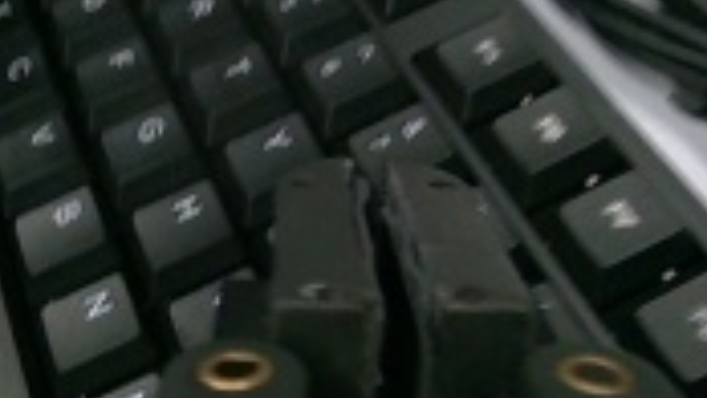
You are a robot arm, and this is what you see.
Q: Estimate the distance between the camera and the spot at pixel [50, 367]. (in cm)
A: 13.7 centimeters
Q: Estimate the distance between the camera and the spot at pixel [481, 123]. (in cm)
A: 15.3 centimeters
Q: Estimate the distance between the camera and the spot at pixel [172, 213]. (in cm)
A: 14.7 centimeters
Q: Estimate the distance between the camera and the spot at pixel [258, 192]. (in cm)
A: 14.7 centimeters
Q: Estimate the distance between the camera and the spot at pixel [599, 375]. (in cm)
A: 7.0 centimeters
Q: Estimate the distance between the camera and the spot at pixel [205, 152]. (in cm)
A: 15.8 centimeters
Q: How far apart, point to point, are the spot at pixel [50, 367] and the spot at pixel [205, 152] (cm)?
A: 4.6 centimeters
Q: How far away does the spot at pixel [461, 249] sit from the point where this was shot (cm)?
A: 7.8 centimeters
